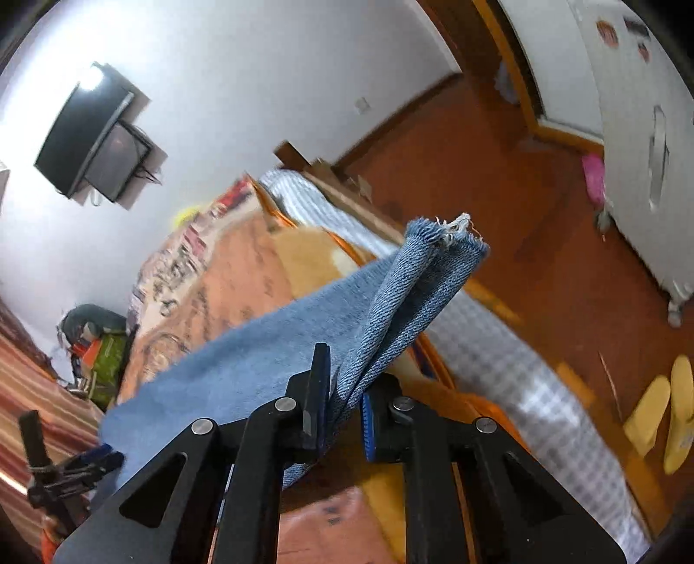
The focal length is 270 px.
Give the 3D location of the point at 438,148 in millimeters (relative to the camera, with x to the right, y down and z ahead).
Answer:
(505, -719, 1173)

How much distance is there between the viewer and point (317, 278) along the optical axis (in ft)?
0.91

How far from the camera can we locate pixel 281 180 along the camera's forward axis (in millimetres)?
742

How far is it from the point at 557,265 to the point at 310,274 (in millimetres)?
751

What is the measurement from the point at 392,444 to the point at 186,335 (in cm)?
38.8

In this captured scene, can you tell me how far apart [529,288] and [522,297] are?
0.127ft

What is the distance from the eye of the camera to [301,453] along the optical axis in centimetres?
6.4

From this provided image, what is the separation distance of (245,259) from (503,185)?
98.1 cm

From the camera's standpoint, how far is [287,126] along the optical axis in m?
1.33

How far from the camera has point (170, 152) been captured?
3.707ft

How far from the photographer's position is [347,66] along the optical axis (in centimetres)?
121.5

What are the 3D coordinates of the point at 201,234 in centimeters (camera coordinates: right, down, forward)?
(-33.3, -12.9, 56.6)

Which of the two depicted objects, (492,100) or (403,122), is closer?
(492,100)

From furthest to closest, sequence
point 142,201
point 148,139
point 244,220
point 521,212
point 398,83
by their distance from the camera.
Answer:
1. point 398,83
2. point 142,201
3. point 148,139
4. point 521,212
5. point 244,220

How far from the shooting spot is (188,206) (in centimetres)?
135.2

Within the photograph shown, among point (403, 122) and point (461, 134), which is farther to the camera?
point (403, 122)

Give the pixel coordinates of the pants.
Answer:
(416, 295)

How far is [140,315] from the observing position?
0.67 m
